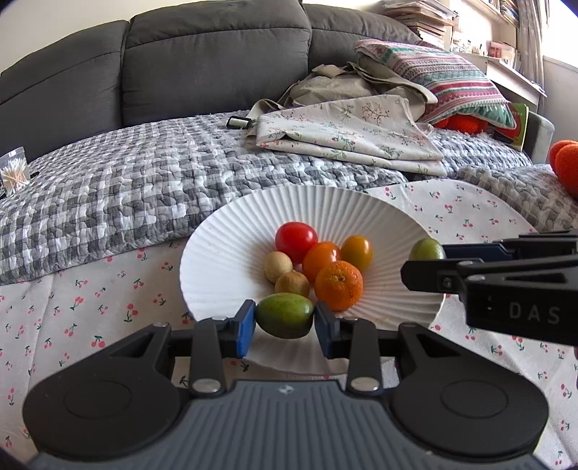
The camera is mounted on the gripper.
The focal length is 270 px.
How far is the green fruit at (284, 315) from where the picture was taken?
136 mm, roughly.
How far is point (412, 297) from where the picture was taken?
186 mm, roughly.
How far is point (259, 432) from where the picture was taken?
45 mm, roughly.
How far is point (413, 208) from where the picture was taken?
326 mm, roughly.
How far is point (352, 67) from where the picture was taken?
643 mm, roughly.
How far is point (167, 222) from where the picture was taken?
280 mm, roughly.
